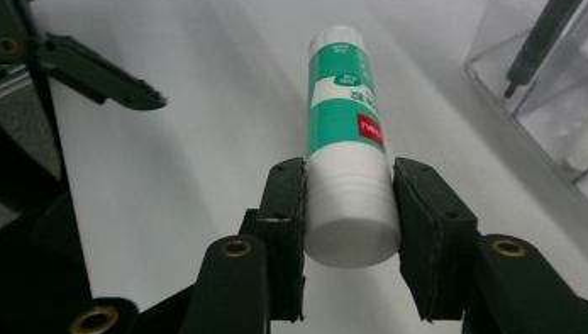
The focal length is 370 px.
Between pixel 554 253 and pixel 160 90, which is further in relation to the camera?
pixel 160 90

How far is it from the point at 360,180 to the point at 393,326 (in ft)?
0.325

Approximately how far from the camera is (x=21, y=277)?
285 mm

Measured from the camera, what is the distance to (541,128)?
6.92 inches

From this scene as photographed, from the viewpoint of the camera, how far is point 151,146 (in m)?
0.211

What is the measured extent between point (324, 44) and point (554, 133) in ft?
0.424

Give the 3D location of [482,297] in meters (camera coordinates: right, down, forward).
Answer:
(0.033, 0.023, 0.062)

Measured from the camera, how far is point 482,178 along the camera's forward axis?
0.171 m

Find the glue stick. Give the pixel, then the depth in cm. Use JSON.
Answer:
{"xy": [344, 122], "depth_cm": 9.3}

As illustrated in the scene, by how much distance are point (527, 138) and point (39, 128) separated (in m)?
1.205

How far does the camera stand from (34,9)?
0.924ft

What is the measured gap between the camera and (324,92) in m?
0.102

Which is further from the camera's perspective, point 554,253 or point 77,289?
point 77,289

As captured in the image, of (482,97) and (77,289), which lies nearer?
(482,97)

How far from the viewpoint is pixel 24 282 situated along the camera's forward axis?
0.927 ft

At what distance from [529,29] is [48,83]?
27.6cm

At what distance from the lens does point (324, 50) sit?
12.4 cm

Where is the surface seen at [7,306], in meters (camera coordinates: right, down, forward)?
(-0.204, 0.099, 0.275)
